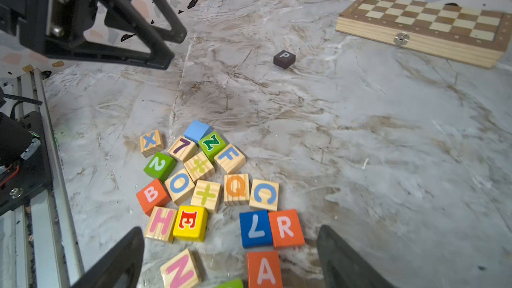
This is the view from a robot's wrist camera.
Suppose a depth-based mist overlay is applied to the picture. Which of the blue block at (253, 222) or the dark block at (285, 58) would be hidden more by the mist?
the dark block

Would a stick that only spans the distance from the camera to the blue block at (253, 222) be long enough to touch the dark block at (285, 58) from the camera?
no

